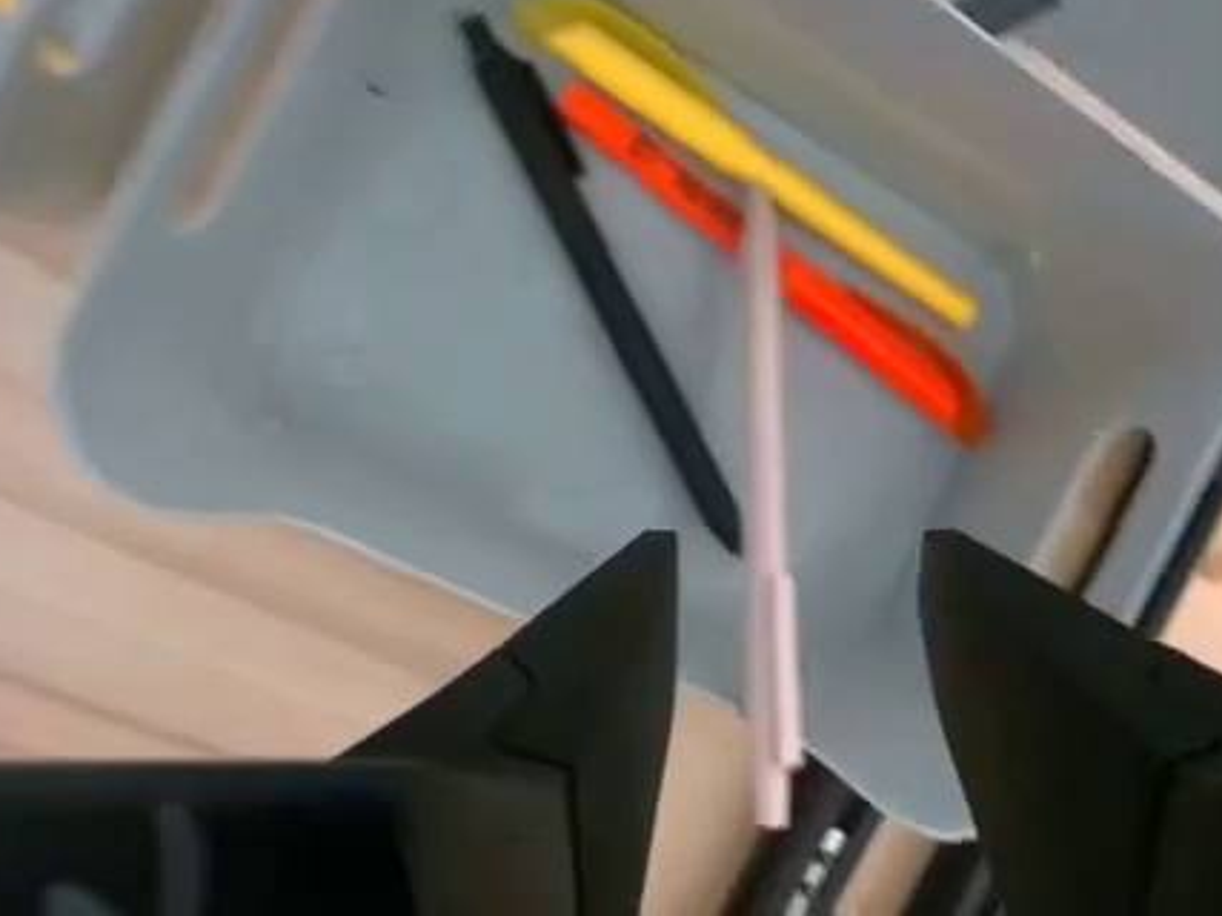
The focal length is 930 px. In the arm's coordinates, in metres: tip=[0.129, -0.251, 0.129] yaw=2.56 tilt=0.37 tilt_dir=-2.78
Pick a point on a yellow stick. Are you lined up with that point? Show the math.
Yellow stick: pixel (748, 158)
Going straight down, the gripper lands at: (648, 448)
Offset right in the image ≈ 0.022 m
Offset up in the image ≈ 0.072 m
Image right, in the arm's axes = (cos(yaw), sin(yaw)) = (cos(2.56), sin(2.56)) = (-0.836, 0.549)
Image up, in the arm's axes = (-sin(yaw), cos(yaw)) = (-0.549, -0.836)
Move = offset right × image right + offset up × image up = 0.022 × (-0.836, 0.549) + 0.072 × (-0.549, -0.836) = (-0.058, -0.048) m
New position = tip + move = (0.129, -0.251) + (-0.058, -0.048) = (0.071, -0.299) m
Distance to move = √((-0.058)² + (-0.048)²) = 0.075 m
Lined up (within 0.02 m)? 0.075 ≥ 0.02, so no
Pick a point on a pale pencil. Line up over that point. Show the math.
Pale pencil: pixel (762, 459)
Going straight down, the gripper lands at: (648, 448)
Offset right in the image ≈ 0.026 m
Offset up in the image ≈ -0.002 m
Image right, in the arm's axes = (cos(yaw), sin(yaw)) = (cos(2.56), sin(2.56)) = (-0.836, 0.549)
Image up, in the arm's axes = (-sin(yaw), cos(yaw)) = (-0.549, -0.836)
Move = offset right × image right + offset up × image up = 0.026 × (-0.836, 0.549) + (-0.002) × (-0.549, -0.836) = (-0.021, 0.016) m
New position = tip + move = (0.129, -0.251) + (-0.021, 0.016) = (0.108, -0.235) m
Distance to move = √((-0.021)² + 0.016²) = 0.026 m
Lined up before moving (within 0.02 m)? 0.026 ≥ 0.02, so no
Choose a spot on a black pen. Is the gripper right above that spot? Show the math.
Black pen: pixel (605, 287)
Going straight down, the gripper lands at: (648, 448)
Offset right in the image ≈ -0.013 m
Offset up in the image ≈ 0.039 m
Image right, in the arm's axes = (cos(yaw), sin(yaw)) = (cos(2.56), sin(2.56)) = (-0.836, 0.549)
Image up, in the arm's axes = (-sin(yaw), cos(yaw)) = (-0.549, -0.836)
Move = offset right × image right + offset up × image up = -0.013 × (-0.836, 0.549) + 0.039 × (-0.549, -0.836) = (-0.011, -0.040) m
New position = tip + move = (0.129, -0.251) + (-0.011, -0.040) = (0.118, -0.291) m
Distance to move = √((-0.011)² + (-0.040)²) = 0.041 m
Lined up (within 0.02 m)? 0.041 ≥ 0.02, so no
